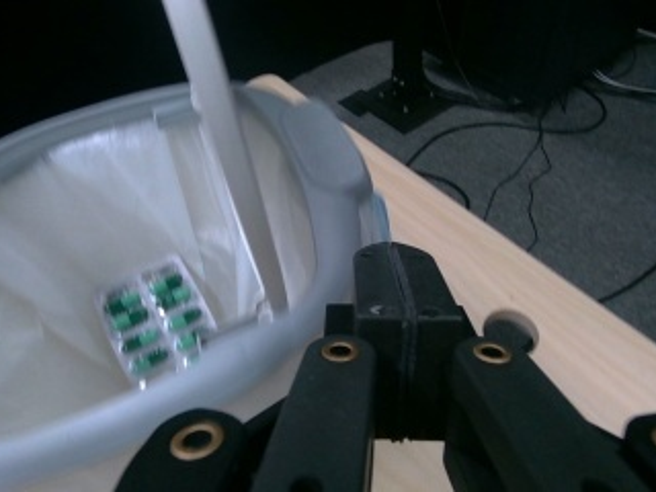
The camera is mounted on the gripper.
Question: Say the depth of the surface at [255, 111].
Answer: 23.0 centimetres

Question: Is it the case that the surface at [259, 113] is closer to the camera than the surface at [93, 288]? (Y/N)
Answer: Y

Question: From this vantage point, how far off is the surface at [39, 261]?
Answer: 25.2 centimetres

Question: Is the surface at [144, 249] further back in the scene than the surface at [341, 443]? (Y/N)
Answer: Y

Question: From the surface at [259, 113], how far is the surface at [341, 443]?
Answer: 20.1 centimetres

